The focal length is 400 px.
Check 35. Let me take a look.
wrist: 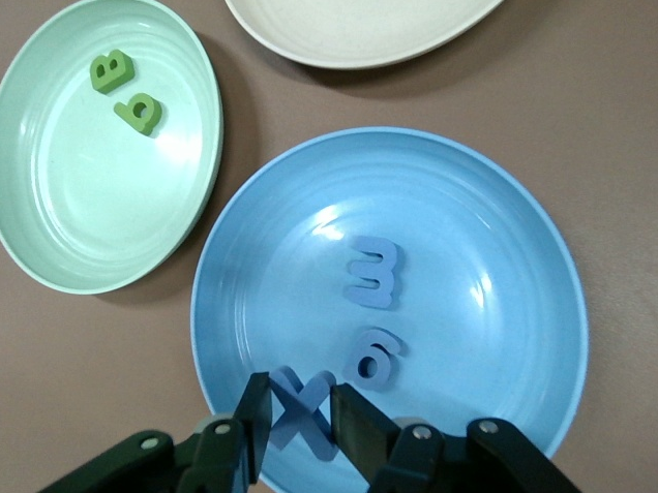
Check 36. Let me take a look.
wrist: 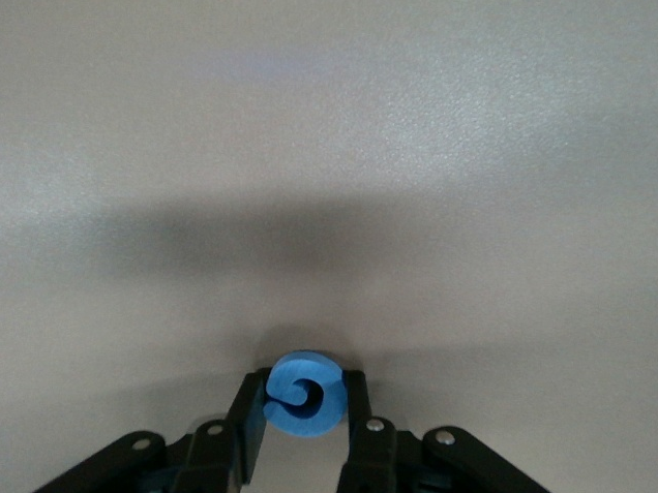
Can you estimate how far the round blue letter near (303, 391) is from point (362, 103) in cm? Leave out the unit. 10.5
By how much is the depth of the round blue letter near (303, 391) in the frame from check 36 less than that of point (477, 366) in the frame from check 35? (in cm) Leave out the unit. 5.1
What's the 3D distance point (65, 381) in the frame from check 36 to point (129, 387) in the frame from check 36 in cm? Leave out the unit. 2.7
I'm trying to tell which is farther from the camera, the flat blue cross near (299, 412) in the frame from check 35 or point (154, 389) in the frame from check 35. point (154, 389) in the frame from check 35
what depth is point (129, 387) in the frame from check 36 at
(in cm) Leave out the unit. 15.9
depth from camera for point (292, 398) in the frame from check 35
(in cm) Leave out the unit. 15.2
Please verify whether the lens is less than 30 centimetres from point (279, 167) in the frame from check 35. Yes
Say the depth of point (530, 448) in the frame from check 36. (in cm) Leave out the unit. 15.3
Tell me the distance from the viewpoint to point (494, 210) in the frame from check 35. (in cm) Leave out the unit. 19.5
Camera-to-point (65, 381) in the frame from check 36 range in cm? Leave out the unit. 16.1
